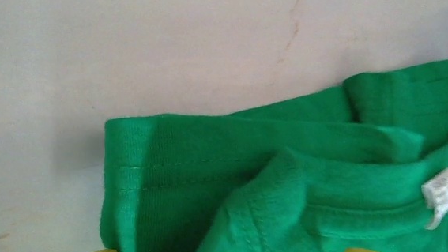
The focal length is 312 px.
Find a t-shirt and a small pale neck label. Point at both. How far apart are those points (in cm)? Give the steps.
T-shirt: at (209, 174), depth ≈ 10.0 cm
Small pale neck label: at (438, 197), depth ≈ 12.8 cm
Offset across the image ≈ 9.4 cm
Depth offset = 12.8 - 10.0 = 2.8 cm
Distance = √(offset across the image² + depth offset²) = √(9.4² + 2.8²) = 9.8 cm
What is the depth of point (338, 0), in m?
0.163
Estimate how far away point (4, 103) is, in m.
0.092
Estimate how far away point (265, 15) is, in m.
0.139
